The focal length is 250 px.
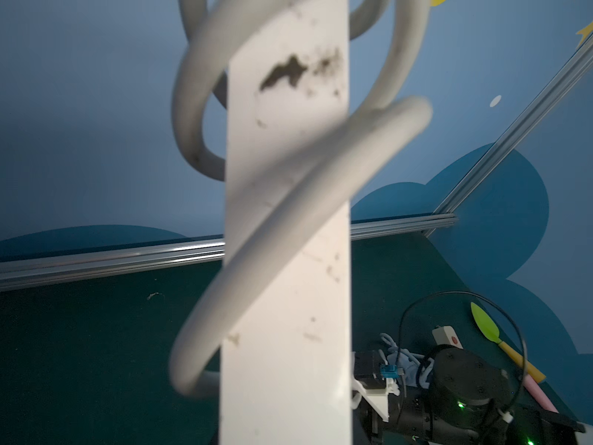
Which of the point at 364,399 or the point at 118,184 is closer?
the point at 364,399

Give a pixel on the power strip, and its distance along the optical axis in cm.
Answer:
(288, 366), 5.2 cm

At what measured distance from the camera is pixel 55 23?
233 millimetres

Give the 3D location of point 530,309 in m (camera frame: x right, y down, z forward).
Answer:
(0.619, 0.217, 0.675)

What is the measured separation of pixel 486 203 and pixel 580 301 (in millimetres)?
292

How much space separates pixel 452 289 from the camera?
737 mm

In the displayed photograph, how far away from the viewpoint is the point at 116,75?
0.278 meters

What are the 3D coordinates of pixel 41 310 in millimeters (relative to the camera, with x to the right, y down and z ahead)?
(-416, 133, 379)

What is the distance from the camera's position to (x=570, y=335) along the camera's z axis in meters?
0.614

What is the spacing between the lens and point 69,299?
0.401 meters

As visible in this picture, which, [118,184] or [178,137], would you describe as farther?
[118,184]

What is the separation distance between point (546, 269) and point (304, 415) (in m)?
0.870

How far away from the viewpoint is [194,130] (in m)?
0.067

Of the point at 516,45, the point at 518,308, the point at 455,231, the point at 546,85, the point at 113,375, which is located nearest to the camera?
the point at 113,375

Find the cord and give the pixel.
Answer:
(281, 230)

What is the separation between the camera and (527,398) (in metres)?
0.577

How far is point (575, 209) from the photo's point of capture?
60.8 cm

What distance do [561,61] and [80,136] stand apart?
0.915 metres

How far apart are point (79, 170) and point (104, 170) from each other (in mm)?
27
